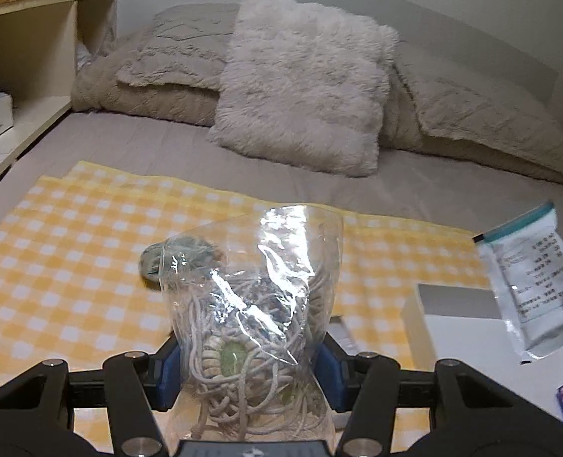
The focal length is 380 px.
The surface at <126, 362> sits 0.09 m from the camera.
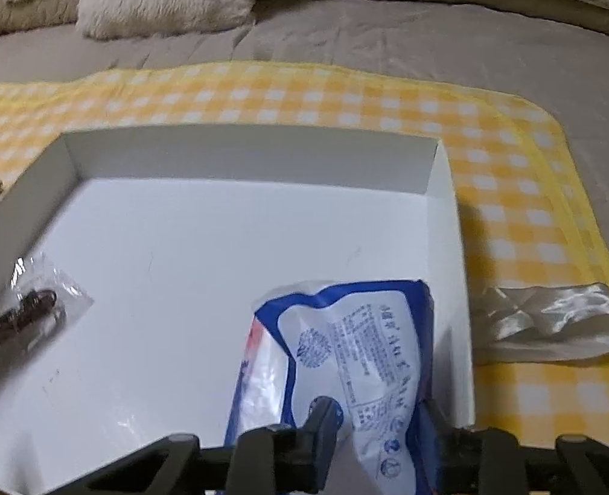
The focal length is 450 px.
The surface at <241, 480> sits 0.07 m from the camera.
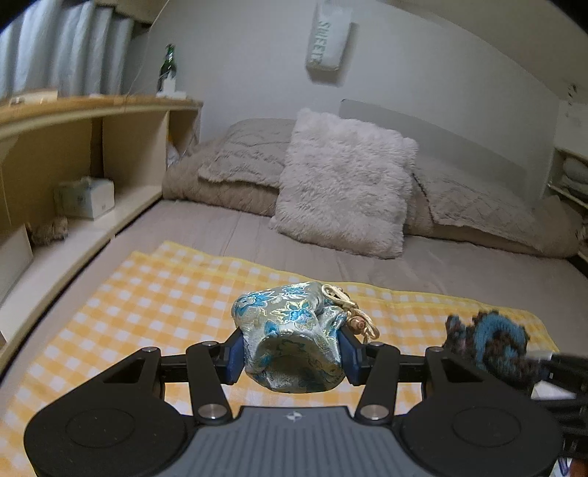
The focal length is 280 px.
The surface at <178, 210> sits 0.70 m from the camera.
